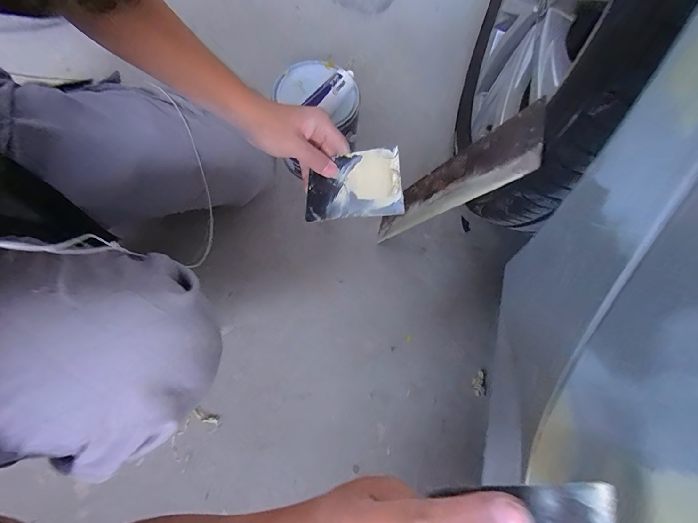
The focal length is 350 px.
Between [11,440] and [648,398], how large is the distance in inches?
15.01

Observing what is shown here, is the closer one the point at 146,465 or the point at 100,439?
the point at 100,439

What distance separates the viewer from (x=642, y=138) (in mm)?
213

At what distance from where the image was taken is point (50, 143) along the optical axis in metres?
0.41

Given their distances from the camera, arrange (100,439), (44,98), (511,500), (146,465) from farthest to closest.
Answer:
(146,465) > (44,98) > (100,439) > (511,500)

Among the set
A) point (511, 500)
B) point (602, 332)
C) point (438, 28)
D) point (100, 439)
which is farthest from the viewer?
point (438, 28)

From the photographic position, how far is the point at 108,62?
0.81 metres

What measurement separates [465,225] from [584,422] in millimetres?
521

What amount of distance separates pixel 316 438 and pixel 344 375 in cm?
10.8

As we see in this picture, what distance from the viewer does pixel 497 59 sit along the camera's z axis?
25.69 inches

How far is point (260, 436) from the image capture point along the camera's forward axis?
562mm

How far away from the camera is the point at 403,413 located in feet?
1.89

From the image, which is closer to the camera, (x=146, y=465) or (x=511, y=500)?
(x=511, y=500)

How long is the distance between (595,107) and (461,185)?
172 mm

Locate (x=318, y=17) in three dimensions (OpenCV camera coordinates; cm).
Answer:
(-7.4, -60.3, 85.6)

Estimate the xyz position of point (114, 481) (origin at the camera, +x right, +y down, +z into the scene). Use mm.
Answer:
(-356, 335, 526)

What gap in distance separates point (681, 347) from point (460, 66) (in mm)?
998

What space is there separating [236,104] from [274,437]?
0.49 meters

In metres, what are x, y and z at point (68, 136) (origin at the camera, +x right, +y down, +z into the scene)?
(-0.344, -0.154, 0.425)

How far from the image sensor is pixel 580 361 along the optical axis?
22.6cm

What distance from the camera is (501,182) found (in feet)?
1.27

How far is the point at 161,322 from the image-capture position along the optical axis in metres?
0.24

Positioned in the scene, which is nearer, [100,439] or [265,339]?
[100,439]
